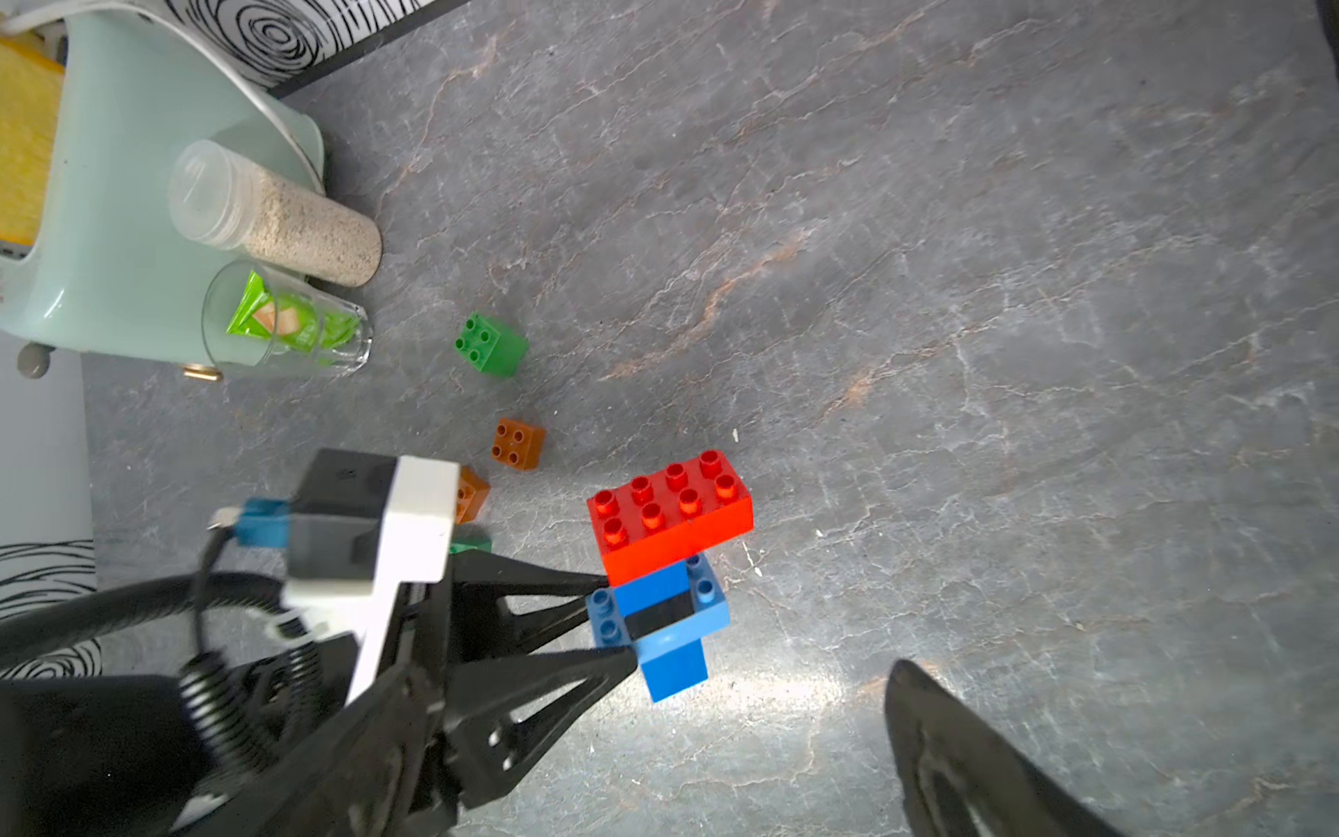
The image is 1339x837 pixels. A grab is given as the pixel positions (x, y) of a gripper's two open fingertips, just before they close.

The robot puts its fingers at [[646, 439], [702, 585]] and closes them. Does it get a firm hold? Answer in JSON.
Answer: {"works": true}

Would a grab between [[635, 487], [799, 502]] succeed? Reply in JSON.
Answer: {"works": false, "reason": "finger_hits_object"}

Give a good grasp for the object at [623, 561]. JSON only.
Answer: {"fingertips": [[653, 444], [697, 578]]}

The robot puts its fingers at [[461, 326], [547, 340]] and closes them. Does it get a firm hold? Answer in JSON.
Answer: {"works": true}

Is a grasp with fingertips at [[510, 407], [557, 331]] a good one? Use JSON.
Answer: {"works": false, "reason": "misses"}

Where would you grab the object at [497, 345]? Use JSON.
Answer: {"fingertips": [[479, 384], [517, 304]]}

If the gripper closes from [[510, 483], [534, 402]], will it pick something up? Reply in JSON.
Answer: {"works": true}

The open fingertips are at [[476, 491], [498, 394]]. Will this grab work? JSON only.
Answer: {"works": false, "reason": "misses"}

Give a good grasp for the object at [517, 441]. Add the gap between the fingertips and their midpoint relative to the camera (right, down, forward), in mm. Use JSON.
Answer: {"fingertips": [[485, 424], [561, 462]], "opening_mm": 76, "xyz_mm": [-107, 20, 377]}

